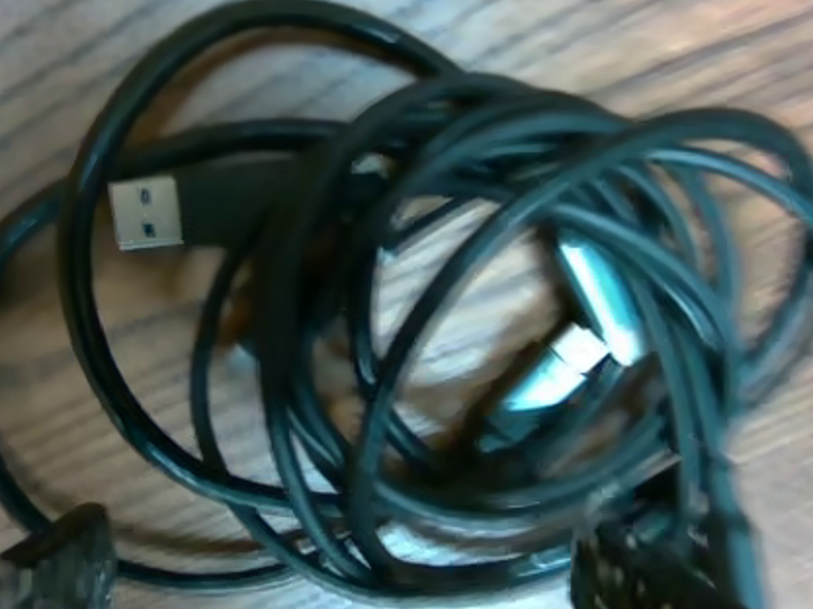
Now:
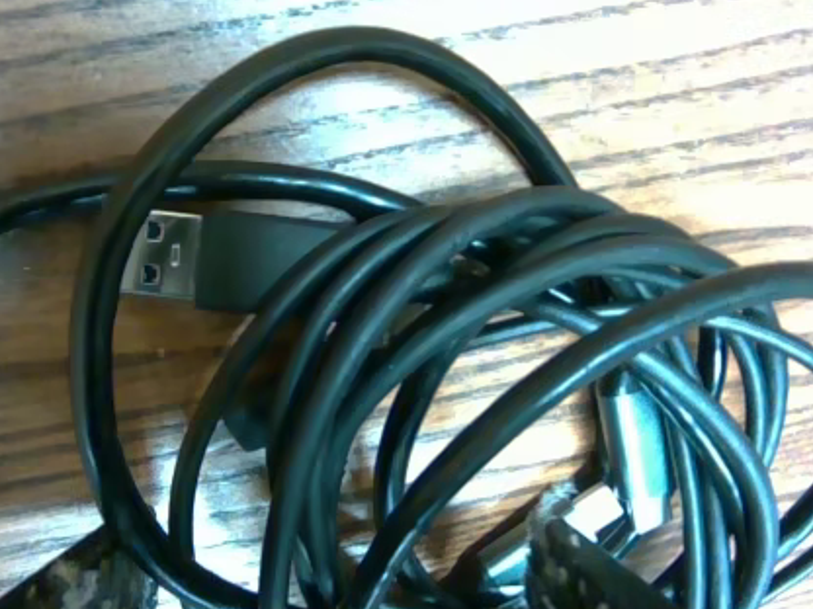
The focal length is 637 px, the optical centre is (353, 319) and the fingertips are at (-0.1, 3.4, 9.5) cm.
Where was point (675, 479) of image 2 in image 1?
[642, 315]
